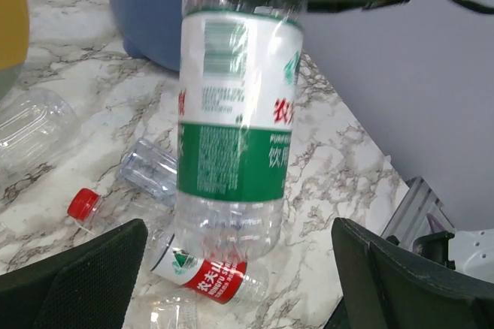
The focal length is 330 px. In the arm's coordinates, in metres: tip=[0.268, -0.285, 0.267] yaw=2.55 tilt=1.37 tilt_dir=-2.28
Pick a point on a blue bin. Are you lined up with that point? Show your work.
Blue bin: pixel (148, 18)
Where the gripper would land, going straight down: (217, 238)
Error right in the image ≈ -0.043 m
Error up in the image ≈ 0.311 m
Image right, in the arm's axes = (cos(yaw), sin(yaw)) = (cos(2.55), sin(2.55)) = (-0.830, 0.558)
Image up, in the arm's axes = (-sin(yaw), cos(yaw)) = (-0.558, -0.830)
Move = error right × image right + error up × image up = -0.043 × (-0.830, 0.558) + 0.311 × (-0.558, -0.830) = (-0.138, -0.282) m
New position = tip + move = (0.268, -0.285) + (-0.138, -0.282) = (0.130, -0.567) m
Distance to move = √((-0.138)² + (-0.282)²) = 0.314 m
Lined up (within 0.02 m)? 0.314 ≥ 0.02, so no
